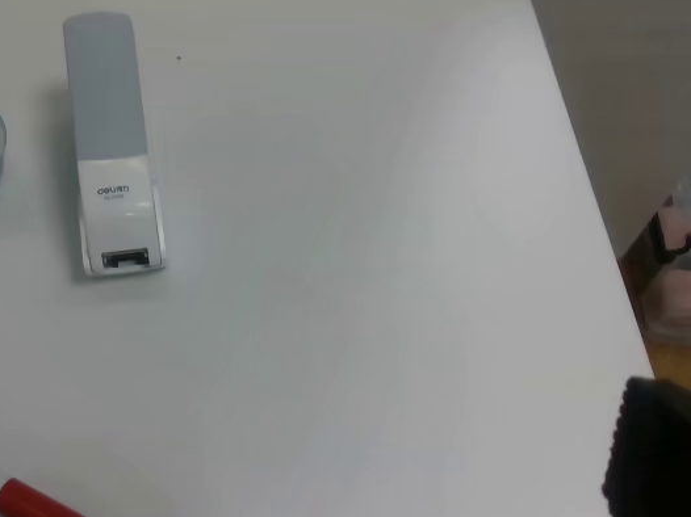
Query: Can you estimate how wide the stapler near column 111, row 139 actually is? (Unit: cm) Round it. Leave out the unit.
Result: 3
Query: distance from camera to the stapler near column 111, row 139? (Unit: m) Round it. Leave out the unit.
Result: 0.40
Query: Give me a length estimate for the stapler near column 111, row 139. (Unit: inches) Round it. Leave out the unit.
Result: 6
